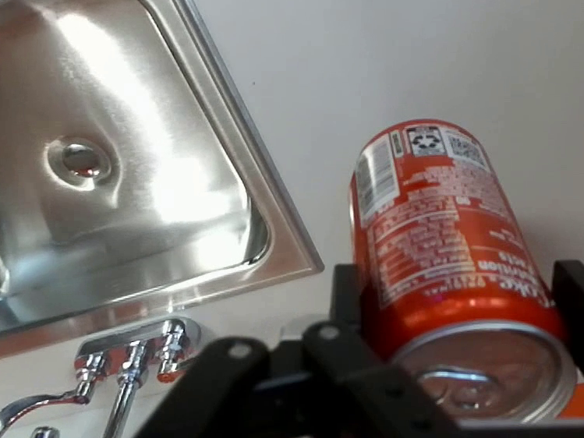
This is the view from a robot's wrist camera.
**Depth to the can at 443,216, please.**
Around 15.7 centimetres.

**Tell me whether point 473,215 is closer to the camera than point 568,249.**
Yep.

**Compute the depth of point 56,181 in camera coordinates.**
Around 67.6 centimetres.

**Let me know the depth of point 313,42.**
Around 45.8 centimetres.

